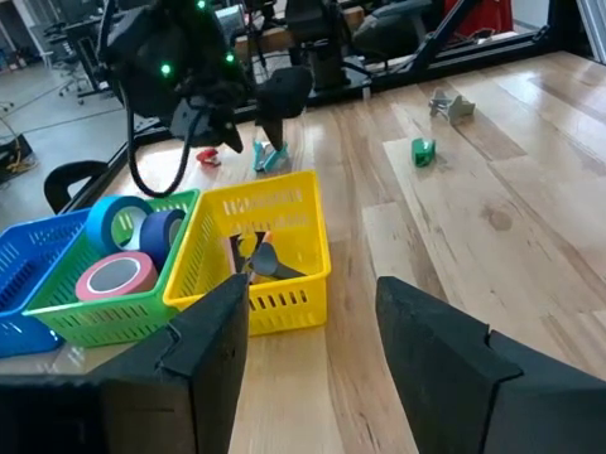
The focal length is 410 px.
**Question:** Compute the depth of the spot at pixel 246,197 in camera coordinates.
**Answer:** 15.2 inches.

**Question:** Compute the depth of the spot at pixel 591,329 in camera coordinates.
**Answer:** 10.0 inches.

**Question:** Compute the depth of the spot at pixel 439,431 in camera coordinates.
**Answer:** 3.0 inches.

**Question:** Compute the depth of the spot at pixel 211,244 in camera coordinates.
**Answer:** 14.6 inches.

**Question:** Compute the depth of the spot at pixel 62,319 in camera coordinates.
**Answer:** 11.4 inches.

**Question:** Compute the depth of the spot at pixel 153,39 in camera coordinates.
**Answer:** 13.4 inches.

